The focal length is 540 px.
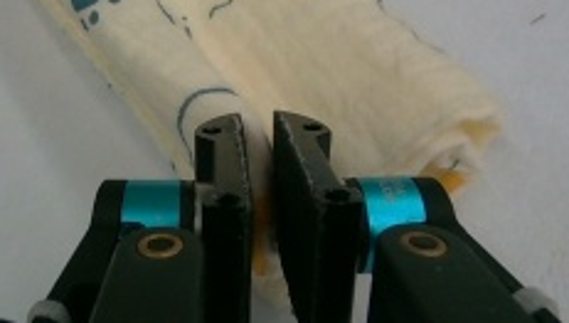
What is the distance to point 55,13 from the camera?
0.16 metres

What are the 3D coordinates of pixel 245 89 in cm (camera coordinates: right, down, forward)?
(-1.0, -1.7, 13.0)

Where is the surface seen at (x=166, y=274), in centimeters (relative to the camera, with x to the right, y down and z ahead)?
(-1.4, 1.3, 6.3)

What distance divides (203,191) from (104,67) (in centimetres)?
7.5

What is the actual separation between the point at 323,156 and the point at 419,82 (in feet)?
0.11

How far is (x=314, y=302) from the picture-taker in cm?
8.3

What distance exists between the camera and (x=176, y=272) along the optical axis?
0.06 m

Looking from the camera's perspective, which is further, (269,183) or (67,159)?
(67,159)

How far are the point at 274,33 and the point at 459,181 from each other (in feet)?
0.19

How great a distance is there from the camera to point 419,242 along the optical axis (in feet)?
0.25

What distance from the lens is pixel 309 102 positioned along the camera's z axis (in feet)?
0.41

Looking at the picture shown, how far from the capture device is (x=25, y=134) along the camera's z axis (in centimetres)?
14.2

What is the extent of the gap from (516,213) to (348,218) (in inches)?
2.32

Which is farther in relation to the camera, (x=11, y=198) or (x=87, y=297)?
(x=11, y=198)

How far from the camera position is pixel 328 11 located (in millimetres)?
130

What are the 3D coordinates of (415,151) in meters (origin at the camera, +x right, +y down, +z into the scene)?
(0.024, -0.002, 0.105)

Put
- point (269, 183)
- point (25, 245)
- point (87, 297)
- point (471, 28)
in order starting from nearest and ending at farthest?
point (87, 297), point (269, 183), point (25, 245), point (471, 28)

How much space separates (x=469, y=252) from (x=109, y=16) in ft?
0.35

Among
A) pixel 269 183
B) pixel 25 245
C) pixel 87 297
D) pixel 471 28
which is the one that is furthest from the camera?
pixel 471 28

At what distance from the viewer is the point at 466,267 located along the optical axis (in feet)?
0.23

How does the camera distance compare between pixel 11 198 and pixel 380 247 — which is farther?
pixel 11 198

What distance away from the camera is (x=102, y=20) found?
5.29 inches

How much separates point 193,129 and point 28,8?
9.7 centimetres
